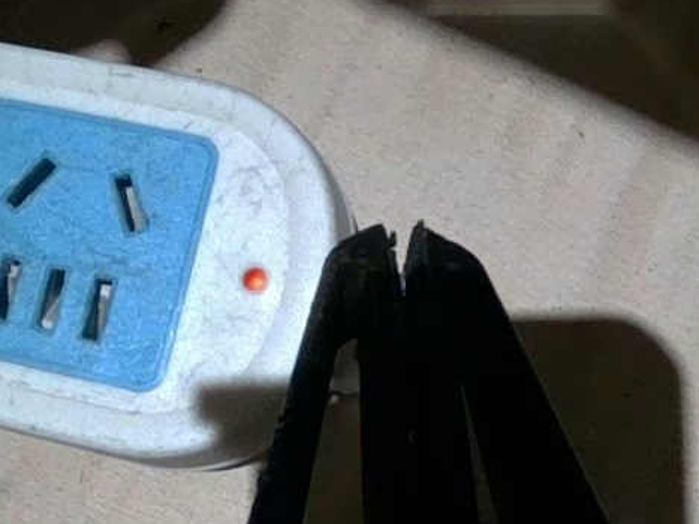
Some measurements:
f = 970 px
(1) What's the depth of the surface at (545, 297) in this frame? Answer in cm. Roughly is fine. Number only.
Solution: 15
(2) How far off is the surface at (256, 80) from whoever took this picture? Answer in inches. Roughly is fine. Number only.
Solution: 6
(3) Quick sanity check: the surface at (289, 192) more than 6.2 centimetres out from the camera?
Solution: yes
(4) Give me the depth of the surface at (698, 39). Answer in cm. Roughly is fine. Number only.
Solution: 16
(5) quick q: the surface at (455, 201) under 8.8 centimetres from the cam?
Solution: no
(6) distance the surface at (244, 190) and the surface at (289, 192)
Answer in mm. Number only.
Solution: 6
